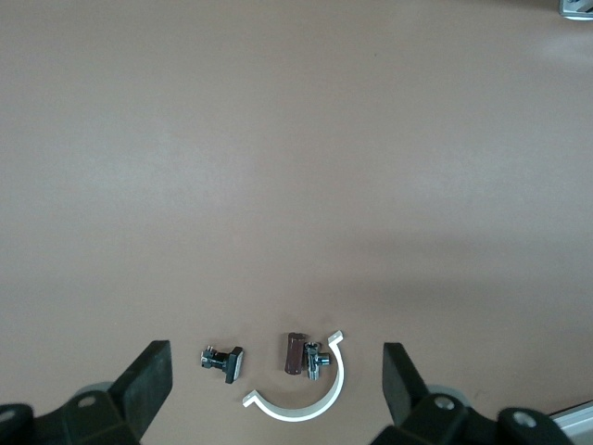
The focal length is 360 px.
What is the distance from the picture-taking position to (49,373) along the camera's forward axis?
0.585 meters

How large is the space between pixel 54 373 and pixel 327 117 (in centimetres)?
61.3

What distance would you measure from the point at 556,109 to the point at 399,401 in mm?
663

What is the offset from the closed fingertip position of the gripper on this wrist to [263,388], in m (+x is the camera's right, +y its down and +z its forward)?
(-0.050, 0.212, 0.440)

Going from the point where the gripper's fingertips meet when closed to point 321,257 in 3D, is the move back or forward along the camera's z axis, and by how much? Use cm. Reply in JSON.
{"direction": "forward", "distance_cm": 42.9}

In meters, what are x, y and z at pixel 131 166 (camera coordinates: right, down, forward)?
(-0.268, -0.095, 0.568)

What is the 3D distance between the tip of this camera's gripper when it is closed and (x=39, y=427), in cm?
8.9

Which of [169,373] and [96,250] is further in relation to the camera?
[96,250]

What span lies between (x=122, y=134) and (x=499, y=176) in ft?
2.030

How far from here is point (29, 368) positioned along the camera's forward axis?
1.913 feet

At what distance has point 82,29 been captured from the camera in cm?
54.9

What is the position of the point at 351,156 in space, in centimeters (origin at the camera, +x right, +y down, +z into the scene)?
(8.5, -11.4, 58.4)

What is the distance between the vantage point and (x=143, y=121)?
1.850 feet

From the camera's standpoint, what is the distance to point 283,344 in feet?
1.971

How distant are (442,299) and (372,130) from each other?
1.012ft

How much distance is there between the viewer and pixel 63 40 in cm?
54.9

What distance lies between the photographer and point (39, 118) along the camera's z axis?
55.6 cm

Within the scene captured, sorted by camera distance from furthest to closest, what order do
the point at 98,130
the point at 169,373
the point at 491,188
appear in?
1. the point at 491,188
2. the point at 98,130
3. the point at 169,373

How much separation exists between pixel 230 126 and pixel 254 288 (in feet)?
0.869

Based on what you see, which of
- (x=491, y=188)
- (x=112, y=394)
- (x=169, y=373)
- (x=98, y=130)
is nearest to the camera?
(x=112, y=394)

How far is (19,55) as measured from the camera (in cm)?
54.8

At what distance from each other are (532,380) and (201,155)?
689mm

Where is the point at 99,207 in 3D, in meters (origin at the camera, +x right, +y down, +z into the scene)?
(-0.319, -0.031, 0.571)

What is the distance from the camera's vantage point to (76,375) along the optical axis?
0.588 m

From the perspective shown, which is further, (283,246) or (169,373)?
(283,246)

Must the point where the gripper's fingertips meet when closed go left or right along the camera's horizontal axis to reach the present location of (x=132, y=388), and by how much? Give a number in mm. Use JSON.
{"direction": "left", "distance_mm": 44}

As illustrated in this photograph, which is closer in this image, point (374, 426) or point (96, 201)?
point (96, 201)
